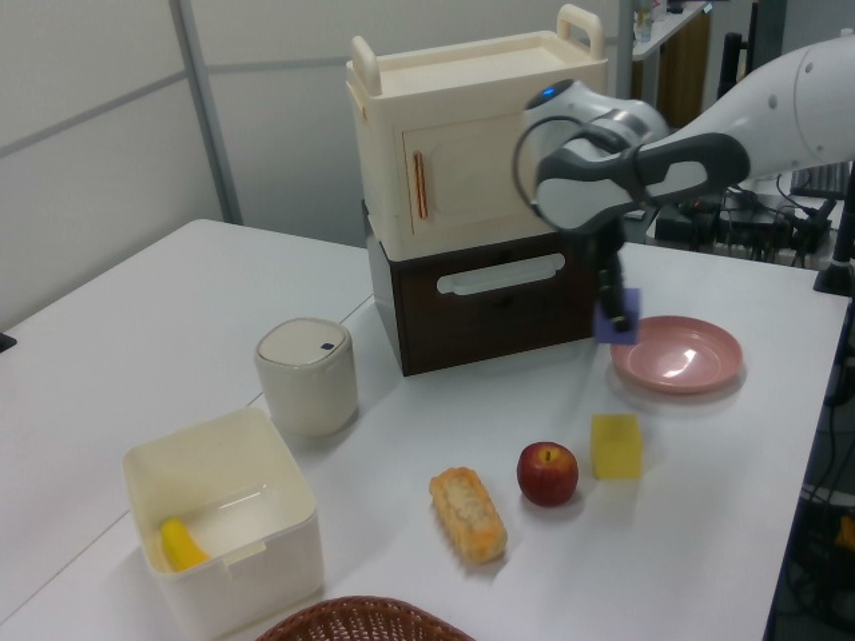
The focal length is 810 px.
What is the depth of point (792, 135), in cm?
73.4
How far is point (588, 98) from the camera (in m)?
0.96
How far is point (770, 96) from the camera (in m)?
0.74
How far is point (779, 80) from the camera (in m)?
0.73
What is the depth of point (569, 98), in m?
0.96
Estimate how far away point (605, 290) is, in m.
1.07
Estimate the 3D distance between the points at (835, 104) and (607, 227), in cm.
39.2
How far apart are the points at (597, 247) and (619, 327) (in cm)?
13.2
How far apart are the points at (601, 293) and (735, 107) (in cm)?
35.8
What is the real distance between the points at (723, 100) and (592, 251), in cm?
32.5
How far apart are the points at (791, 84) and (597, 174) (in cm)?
20.6
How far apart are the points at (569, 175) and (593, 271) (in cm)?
25.8
